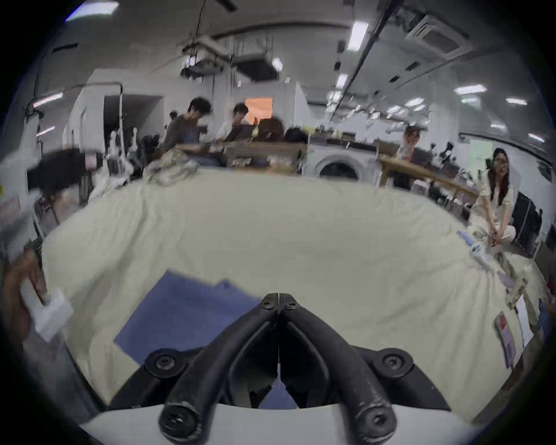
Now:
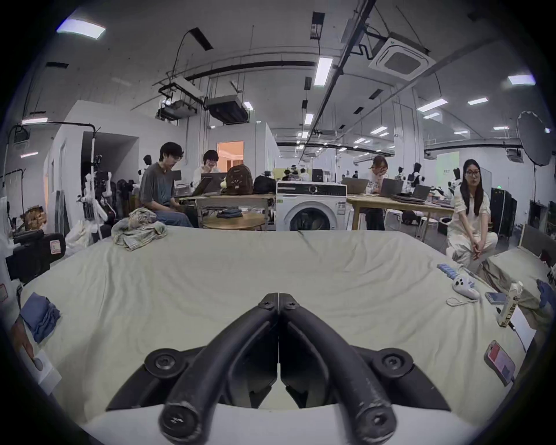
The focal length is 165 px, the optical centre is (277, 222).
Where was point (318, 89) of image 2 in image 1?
[352, 53]
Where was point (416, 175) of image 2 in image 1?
[448, 153]
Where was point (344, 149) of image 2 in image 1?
[377, 116]
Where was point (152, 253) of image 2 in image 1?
[186, 187]
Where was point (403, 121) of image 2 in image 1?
[440, 99]
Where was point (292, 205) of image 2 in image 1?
[322, 156]
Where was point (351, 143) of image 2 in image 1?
[385, 111]
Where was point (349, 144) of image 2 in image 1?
[382, 110]
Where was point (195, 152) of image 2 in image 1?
[221, 108]
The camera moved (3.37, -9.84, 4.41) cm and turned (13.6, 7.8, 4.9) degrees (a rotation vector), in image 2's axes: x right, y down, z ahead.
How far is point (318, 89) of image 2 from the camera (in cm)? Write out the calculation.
Same point in image 1: (352, 53)
Lens distortion: too large to triangulate
Depth ≈ 511.2 cm
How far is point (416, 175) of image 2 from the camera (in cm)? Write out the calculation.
Same point in image 1: (448, 153)
Lens distortion: too large to triangulate
Depth ≈ 291.3 cm
